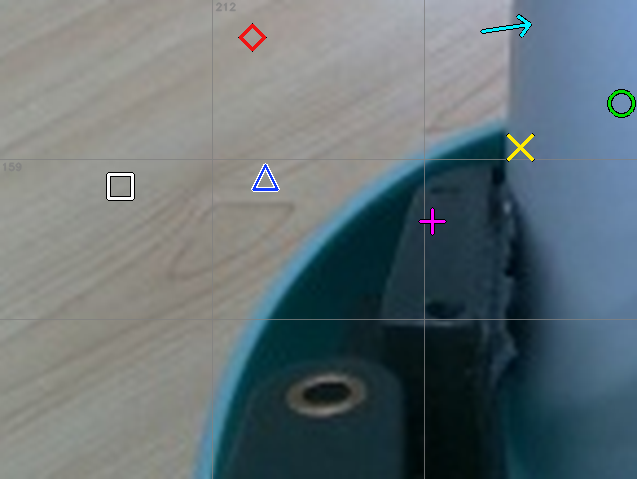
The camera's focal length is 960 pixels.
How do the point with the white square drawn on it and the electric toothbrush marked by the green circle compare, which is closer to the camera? electric toothbrush marked by the green circle
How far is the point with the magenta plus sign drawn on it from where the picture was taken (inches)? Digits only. 3.6
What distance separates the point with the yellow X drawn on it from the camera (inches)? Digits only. 3.6
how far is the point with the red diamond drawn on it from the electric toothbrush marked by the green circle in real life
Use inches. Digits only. 7.4
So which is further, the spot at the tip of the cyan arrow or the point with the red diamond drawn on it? point with the red diamond drawn on it
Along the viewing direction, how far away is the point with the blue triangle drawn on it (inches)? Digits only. 9.3
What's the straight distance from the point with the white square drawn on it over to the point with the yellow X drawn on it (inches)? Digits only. 6.4
